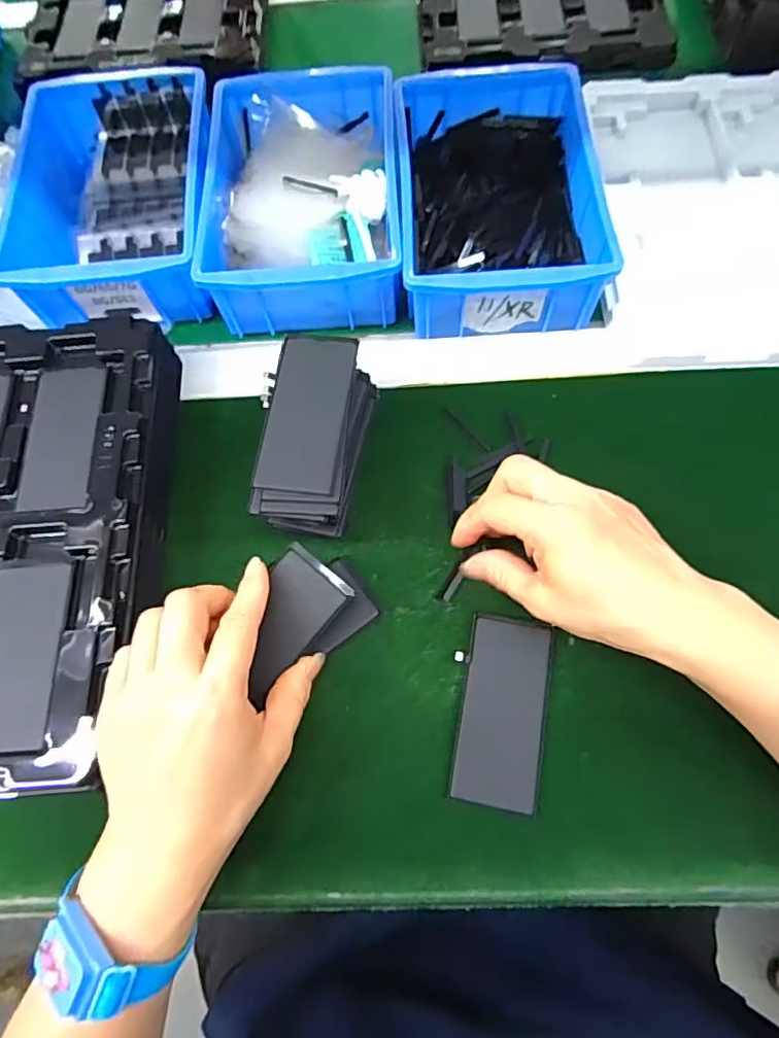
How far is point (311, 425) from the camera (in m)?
0.323
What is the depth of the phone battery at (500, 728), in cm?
31.1
